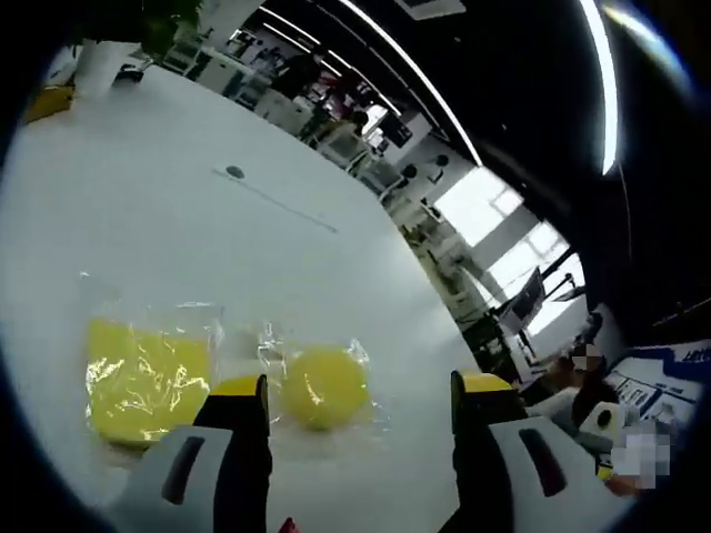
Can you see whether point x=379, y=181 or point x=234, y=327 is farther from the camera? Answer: point x=379, y=181
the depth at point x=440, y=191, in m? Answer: 5.39
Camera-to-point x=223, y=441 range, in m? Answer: 0.05
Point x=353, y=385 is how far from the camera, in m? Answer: 0.20
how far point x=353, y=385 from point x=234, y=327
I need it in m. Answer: 0.12
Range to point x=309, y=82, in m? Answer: 1.99
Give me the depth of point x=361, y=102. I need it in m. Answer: 2.74
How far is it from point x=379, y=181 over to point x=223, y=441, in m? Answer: 3.35
